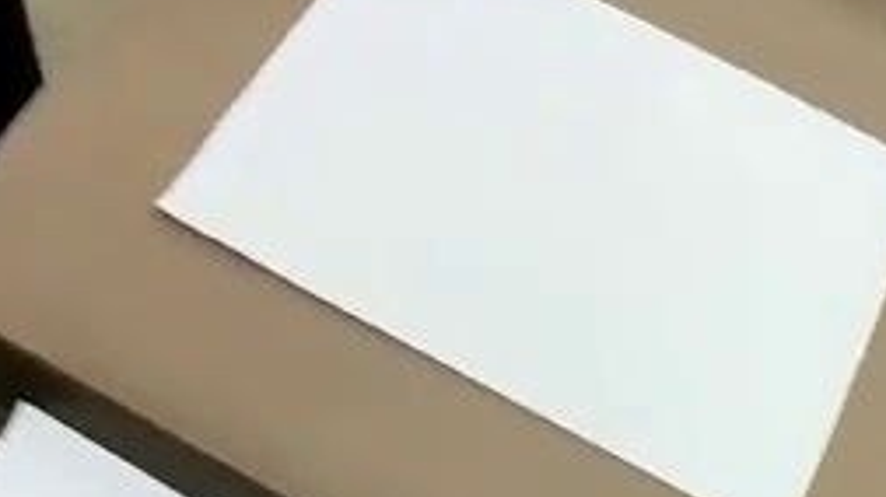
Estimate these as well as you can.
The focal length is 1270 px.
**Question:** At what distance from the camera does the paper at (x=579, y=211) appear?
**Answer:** 54.5 centimetres.

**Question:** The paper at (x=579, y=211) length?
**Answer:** 29.6 centimetres.

